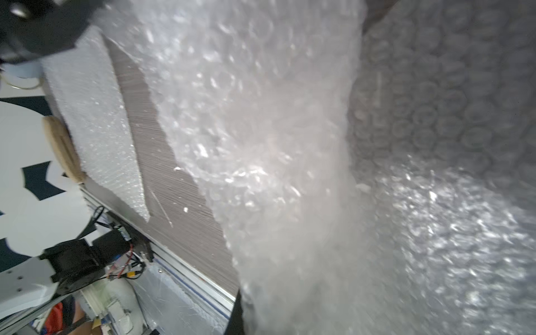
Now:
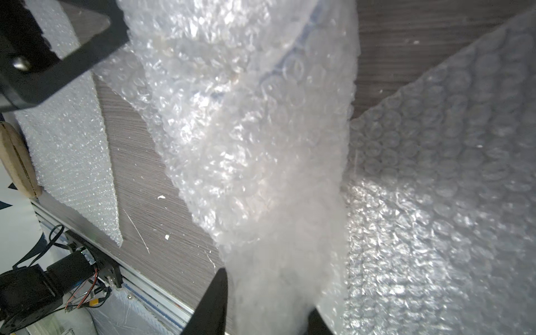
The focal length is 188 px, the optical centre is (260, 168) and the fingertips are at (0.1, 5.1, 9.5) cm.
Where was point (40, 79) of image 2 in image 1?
[39, 26]
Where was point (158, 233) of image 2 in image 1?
[178, 207]
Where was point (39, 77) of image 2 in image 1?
[38, 24]
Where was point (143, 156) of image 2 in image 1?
[157, 128]
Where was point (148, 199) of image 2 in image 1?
[166, 172]
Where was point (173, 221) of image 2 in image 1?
[189, 192]
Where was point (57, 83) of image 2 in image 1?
[60, 33]
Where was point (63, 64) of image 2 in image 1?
[62, 11]
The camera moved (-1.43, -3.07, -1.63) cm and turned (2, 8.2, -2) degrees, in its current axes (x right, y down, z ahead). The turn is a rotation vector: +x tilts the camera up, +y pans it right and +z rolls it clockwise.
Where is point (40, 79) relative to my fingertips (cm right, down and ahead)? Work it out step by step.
Match in image 1: (39, 26)
Lens distortion: small
Without the rotation = (39, 26) rotated by (-2, -8.2, 2) degrees = (-23, -1)
Parallax in y = -1 - 79 = -80 px
Pixels from centre = -1 - 168 = -169 px
Depth = (focal length * move down - pixels from centre * move ahead) / parallax = (188 * (-3.07) - (-169) * (-1.63)) / (-80) = (-577.16 - 275.47) / (-80) = -852.63 / (-80) = 10.7 cm
Right of the camera ≈ -12.6 cm
Down from the camera ≈ -4.8 cm
From the fingertips = (right, down, depth) - fingertips = (-12.6, -4.8, 10.7) - (0.1, 5.1, 9.5) = (-12.7, -9.9, 1.2) cm
If I closed now, would that point be between the fingertips? no
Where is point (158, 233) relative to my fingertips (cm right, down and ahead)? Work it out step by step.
Match in image 1: (178, 207)
Lens distortion: small
Without the rotation = (178, 207) rotated by (-2, -8.2, 2) degrees = (141, 214)
Parallax in y = 214 - 233 = -19 px
Pixels from centre = 214 - 168 = 46 px
Depth = (focal length * move down - pixels from centre * move ahead) / parallax = (188 * (-3.07) - 46 * (-1.63)) / (-19) = (-577.16 - (-74.98)) / (-19) = -502.18 / (-19) = 26.4 cm
Right of the camera ≈ -14.4 cm
Down from the camera ≈ 8.5 cm
From the fingertips = (right, down, depth) - fingertips = (-14.4, 8.5, 26.4) - (0.1, 5.1, 9.5) = (-14.5, 3.4, 16.9) cm
If I closed now, would that point be between the fingertips? no
